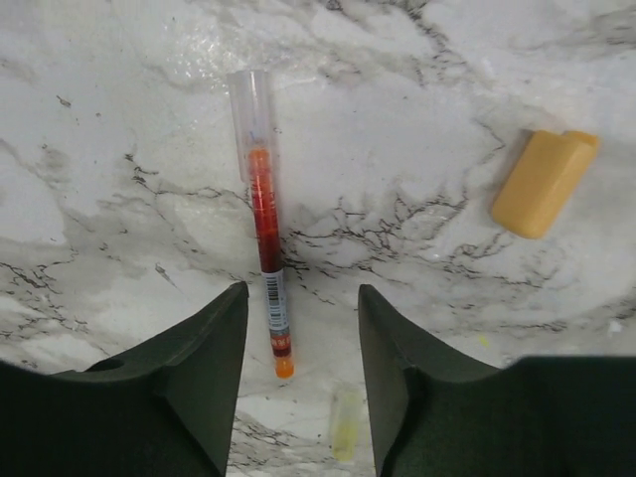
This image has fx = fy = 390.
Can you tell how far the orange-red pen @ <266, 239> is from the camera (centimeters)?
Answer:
17.0 cm
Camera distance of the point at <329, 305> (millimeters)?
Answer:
189 mm
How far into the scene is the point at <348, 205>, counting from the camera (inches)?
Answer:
6.8 in
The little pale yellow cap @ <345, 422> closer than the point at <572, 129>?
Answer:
no
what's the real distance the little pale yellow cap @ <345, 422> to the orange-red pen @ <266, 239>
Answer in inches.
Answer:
4.5 in
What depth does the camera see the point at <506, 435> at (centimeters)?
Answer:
3.7 cm
